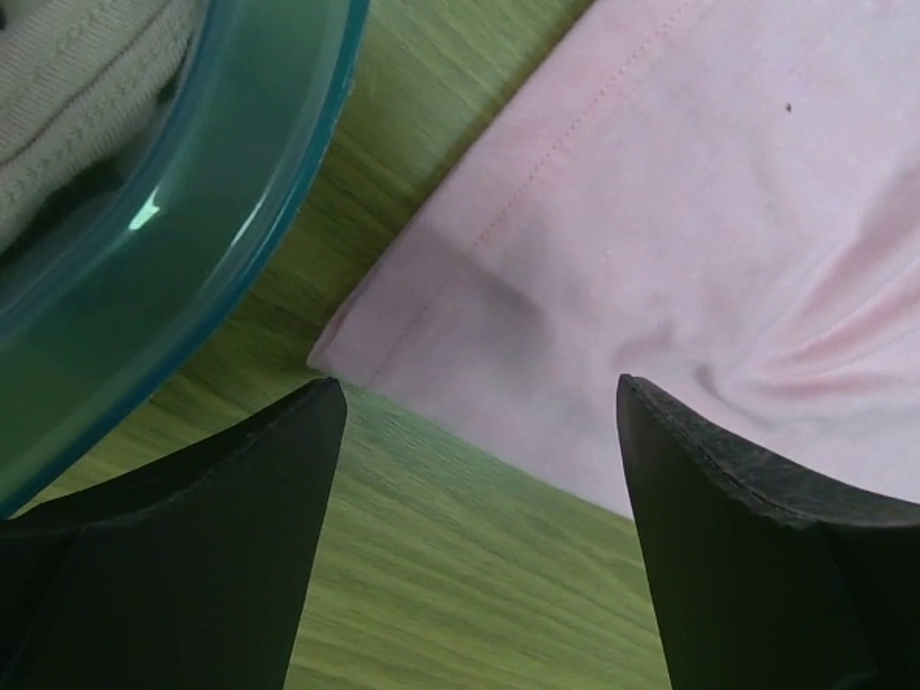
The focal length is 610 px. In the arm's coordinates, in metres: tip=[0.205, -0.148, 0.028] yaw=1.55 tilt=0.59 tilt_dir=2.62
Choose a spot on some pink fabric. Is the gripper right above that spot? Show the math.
Pink fabric: pixel (732, 203)
Going straight down, the gripper lands at: (457, 356)
Offset right in the image ≈ 0.083 m
Offset up in the image ≈ 0.038 m
Image right, in the arm's axes = (cos(yaw), sin(yaw)) = (cos(1.55), sin(1.55)) = (0.021, 1.000)
Image up, in the arm's axes = (-sin(yaw), cos(yaw)) = (-1.000, 0.021)
Move = offset right × image right + offset up × image up = 0.083 × (0.021, 1.000) + 0.038 × (-1.000, 0.021) = (-0.036, 0.084) m
Target = tip + move = (0.205, -0.148) + (-0.036, 0.084) = (0.169, -0.064) m
Distance to move = √((-0.036)² + 0.084²) = 0.091 m
Lined up (within 0.02 m)? 0.091 ≥ 0.02, so no
